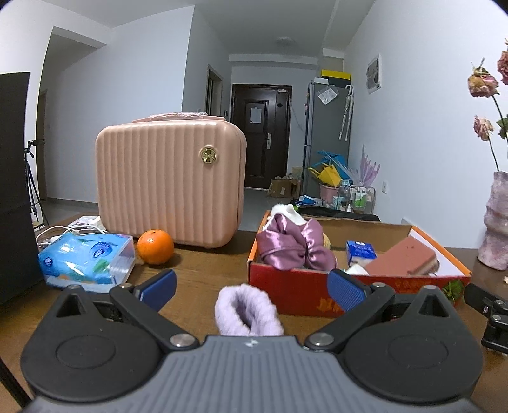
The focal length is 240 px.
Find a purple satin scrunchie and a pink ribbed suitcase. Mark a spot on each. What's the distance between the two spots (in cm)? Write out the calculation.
Purple satin scrunchie: pixel (286, 246), depth: about 26.4 cm
Pink ribbed suitcase: pixel (173, 177), depth: about 39.8 cm
Difference in the image plane: about 20.3 cm
Depth difference = 39.8 - 26.4 = 13.4 cm
Total distance = sqrt(difference in the image plane^2 + depth difference^2) = sqrt(20.3^2 + 13.4^2) = 24.3 cm
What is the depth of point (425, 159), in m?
1.080
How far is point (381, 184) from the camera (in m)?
1.747
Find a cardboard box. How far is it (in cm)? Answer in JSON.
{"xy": [297, 291], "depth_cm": 26.6}
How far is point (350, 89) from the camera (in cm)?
252.7
